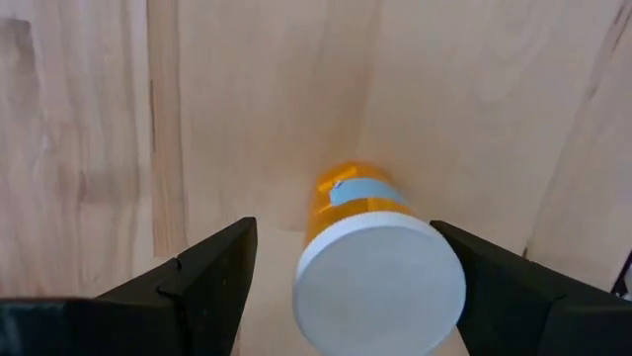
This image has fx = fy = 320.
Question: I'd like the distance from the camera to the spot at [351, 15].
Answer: 4.9 in from the camera.

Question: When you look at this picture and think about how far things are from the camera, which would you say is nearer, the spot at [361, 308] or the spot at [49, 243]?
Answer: The spot at [361, 308] is nearer.

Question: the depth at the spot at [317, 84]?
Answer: That's 5.2 in.

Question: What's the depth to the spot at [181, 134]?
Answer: About 5.4 in.

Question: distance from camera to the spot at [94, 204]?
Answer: Somewhere near 5.7 in.

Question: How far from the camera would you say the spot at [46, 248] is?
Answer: Around 6.0 in.

